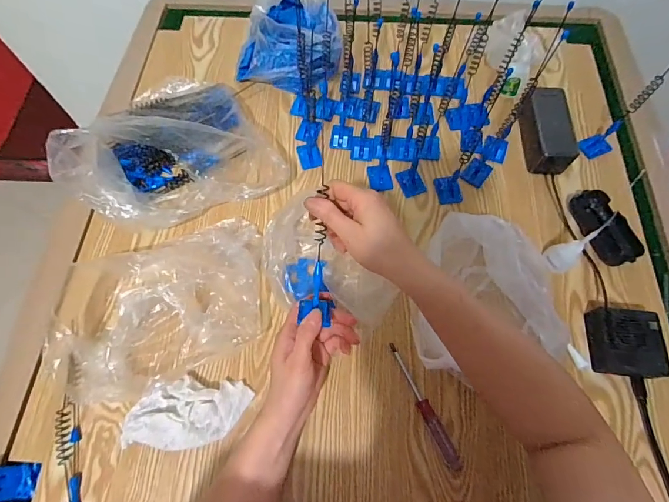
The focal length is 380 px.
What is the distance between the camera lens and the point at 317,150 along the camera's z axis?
595mm

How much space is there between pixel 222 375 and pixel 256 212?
0.760ft

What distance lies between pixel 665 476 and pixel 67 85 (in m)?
1.424

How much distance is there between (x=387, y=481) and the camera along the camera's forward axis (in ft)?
1.401

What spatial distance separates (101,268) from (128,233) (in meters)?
0.060

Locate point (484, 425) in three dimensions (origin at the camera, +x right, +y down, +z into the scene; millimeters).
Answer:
(178, 207, 447)

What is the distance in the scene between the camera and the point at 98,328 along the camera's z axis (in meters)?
0.492

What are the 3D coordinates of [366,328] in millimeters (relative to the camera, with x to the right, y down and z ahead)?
(41, 101, 488)

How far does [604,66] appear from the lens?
0.714 m

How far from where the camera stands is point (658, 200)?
1.860 feet

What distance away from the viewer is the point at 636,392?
18.11 inches

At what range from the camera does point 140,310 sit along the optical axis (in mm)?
477

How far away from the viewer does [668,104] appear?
3.941 feet

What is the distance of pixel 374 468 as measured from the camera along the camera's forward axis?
1.418 ft

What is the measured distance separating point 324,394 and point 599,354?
0.345m

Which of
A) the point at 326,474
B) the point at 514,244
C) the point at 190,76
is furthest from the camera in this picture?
the point at 190,76

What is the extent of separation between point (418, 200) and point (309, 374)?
1.039ft

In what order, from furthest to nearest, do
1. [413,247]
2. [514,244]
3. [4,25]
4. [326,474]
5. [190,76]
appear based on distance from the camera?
[4,25], [190,76], [514,244], [326,474], [413,247]

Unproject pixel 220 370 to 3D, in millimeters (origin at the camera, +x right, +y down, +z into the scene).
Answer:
(-143, 150, 473)

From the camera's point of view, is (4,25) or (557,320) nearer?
(557,320)

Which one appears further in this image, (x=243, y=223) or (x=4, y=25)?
(x=4, y=25)

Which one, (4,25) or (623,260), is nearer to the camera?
(623,260)

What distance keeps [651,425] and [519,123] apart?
439 mm
